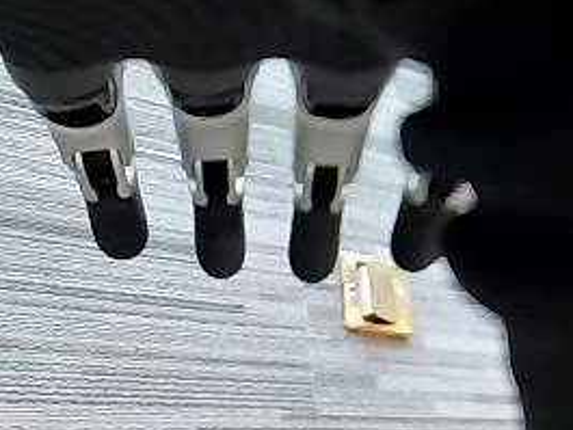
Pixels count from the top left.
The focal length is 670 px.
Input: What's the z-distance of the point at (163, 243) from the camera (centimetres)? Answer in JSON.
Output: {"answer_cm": 75.7}
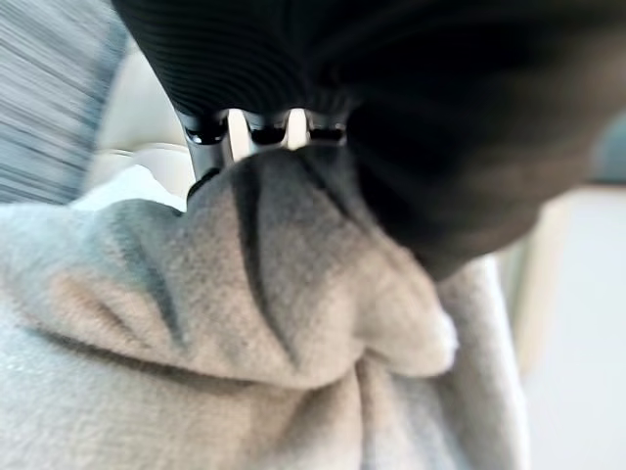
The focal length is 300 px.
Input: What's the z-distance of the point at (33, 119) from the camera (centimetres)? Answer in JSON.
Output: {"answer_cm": 51.2}
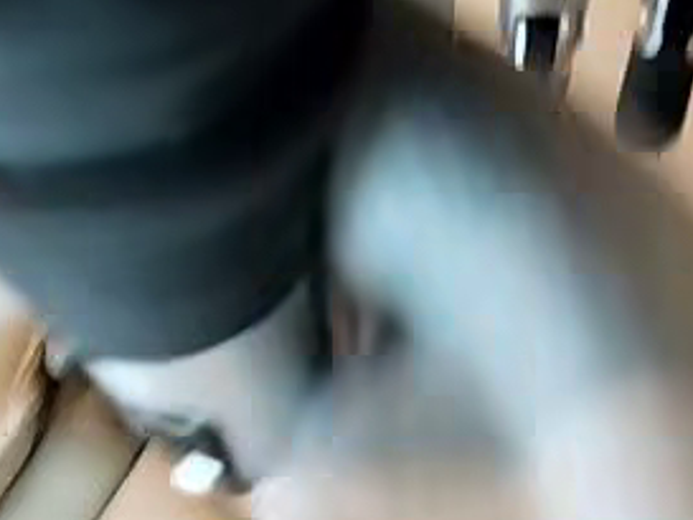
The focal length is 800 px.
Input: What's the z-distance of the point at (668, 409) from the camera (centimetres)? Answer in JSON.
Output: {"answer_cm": 8.6}
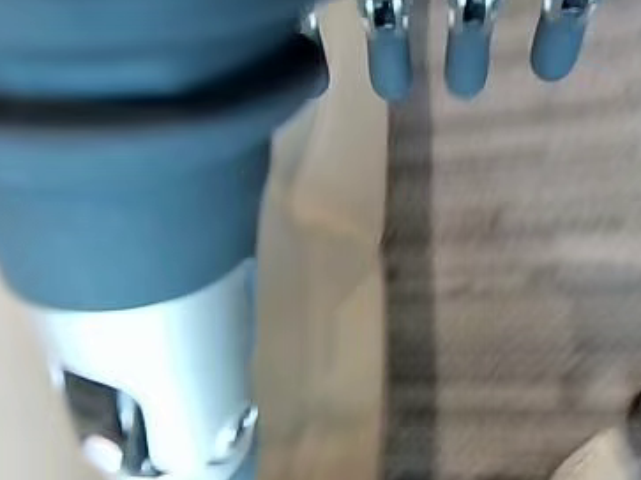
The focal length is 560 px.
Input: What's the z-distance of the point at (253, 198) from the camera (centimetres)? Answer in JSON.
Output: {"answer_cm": 7.6}
